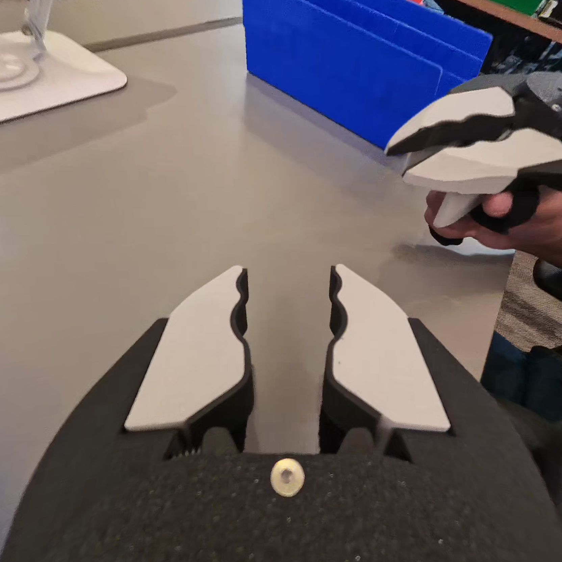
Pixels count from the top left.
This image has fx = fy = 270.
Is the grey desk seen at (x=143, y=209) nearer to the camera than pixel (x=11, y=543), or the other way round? pixel (x=11, y=543)
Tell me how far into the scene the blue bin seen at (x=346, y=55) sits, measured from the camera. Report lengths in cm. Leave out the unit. 31.6
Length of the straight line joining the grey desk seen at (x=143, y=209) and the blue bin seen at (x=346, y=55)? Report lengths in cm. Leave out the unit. 28.5
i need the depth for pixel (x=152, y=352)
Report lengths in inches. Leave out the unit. 3.2
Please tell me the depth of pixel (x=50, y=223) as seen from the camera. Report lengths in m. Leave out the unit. 0.226
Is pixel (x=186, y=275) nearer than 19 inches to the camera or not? Yes
